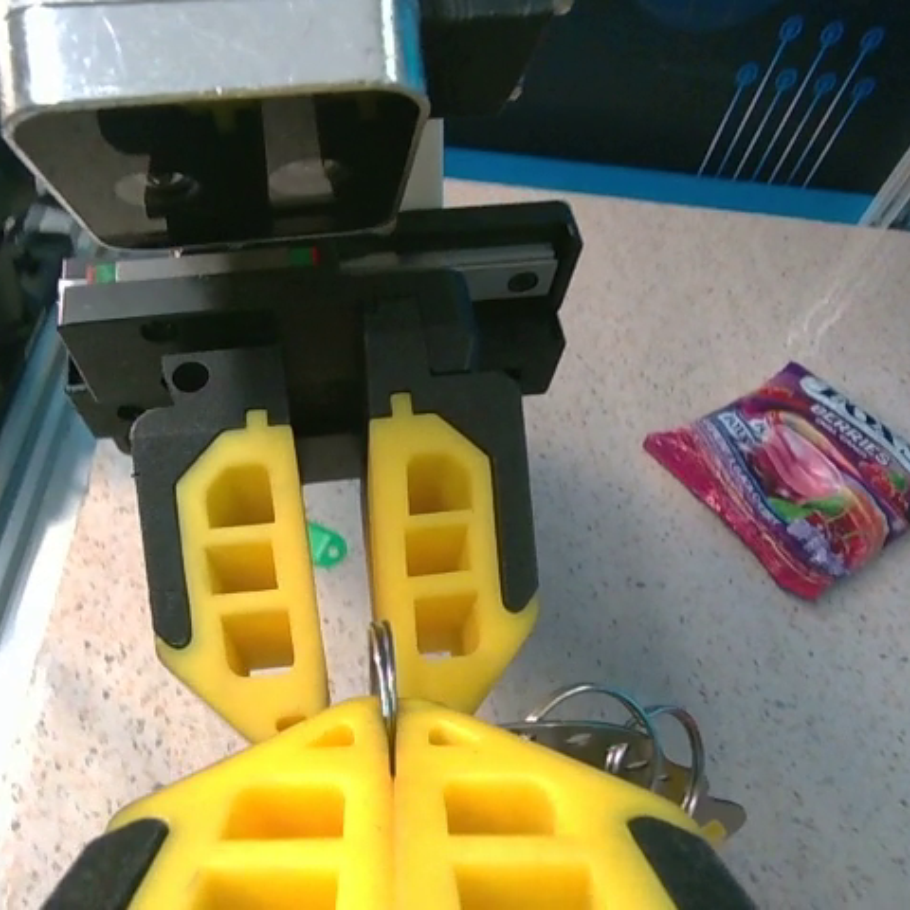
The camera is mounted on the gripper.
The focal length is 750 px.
Prompt: What is the remaining forward travel for the fingers to reach the snack packet, in m?
Response: approximately 0.303 m

Prompt: How far to the left or right of where the gripper is pointing is the green-tagged key, in m?
Response: left by 0.031 m

Prompt: How far ahead of your fingertips is the green-tagged key, counting only the way the gripper faces, in m?
Response: approximately 0.255 m

Prompt: Should the jaws be shifted right to match up with the snack packet?
Response: yes

